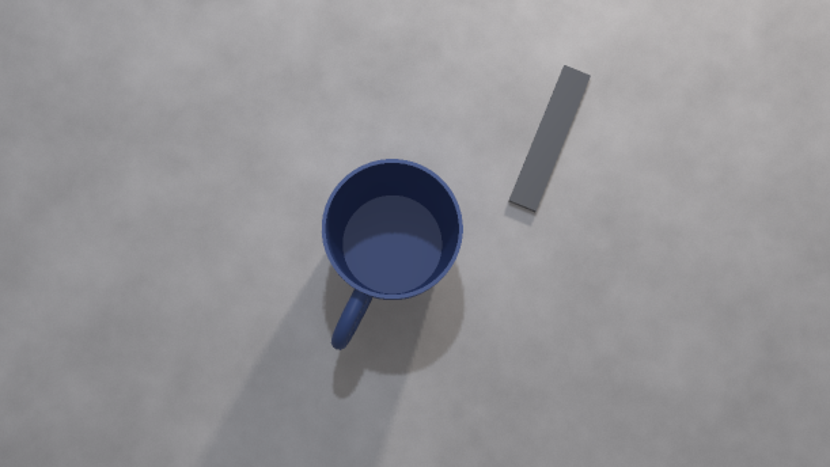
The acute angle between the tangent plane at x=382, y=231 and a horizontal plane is 0 degrees.
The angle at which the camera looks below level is 82 degrees.
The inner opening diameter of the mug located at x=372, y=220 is 79mm.
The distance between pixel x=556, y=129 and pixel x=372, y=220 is 135mm.
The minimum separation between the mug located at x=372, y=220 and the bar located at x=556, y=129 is 46mm.
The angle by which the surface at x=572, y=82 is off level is 0 degrees.
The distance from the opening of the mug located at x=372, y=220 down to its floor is 74mm.
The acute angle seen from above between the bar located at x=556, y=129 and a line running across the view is 68 degrees.
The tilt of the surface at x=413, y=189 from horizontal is 83 degrees.
